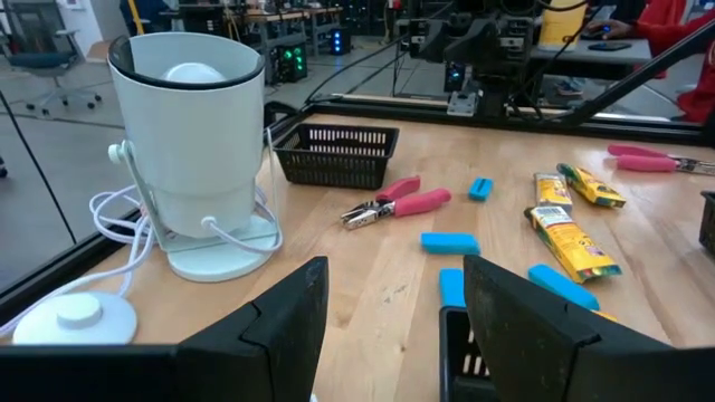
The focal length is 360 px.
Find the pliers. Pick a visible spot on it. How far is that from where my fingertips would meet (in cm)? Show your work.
Where the fingertips would meet: pixel (393, 268), depth ≈ 11.0 cm
Pliers: pixel (391, 204), depth ≈ 43.2 cm
Forward = object depth - fingertip depth = 43.2 - 11.0 = 32.2 cm
Right of the fingertips ≈ 2.7 cm
Down from the fingertips ≈ -1.9 cm
Distance = √(forward² + right² + down²) = √(32.2² + 2.7² + (-1.9)²) = 32.4 cm
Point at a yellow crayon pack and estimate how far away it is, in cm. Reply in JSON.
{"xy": [587, 264], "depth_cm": 32.3}
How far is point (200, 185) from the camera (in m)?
0.29
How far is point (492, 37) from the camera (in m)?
0.48
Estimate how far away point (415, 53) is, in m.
0.55
